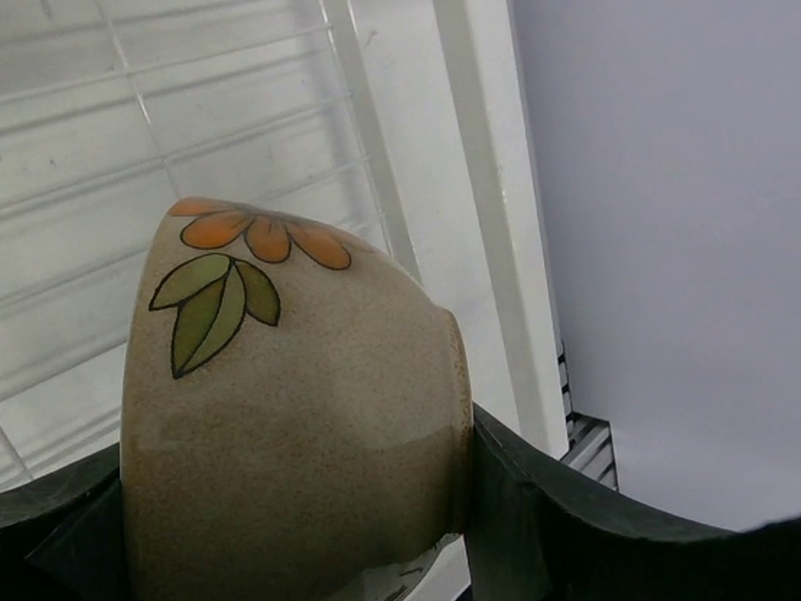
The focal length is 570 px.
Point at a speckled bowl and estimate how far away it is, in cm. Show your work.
Position in the image: (298, 402)
Edges: (121, 435), (468, 457)
Apparent span = √((468 - 121)² + (457 - 435)²) = 348 px
Real span ≈ 6.9 cm
Depth = focal length · real span / apparent span = 570 · 6.9 / 348 = 11.3 cm
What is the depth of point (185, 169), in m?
0.241
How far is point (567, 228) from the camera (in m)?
0.449
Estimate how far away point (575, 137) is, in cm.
40.9
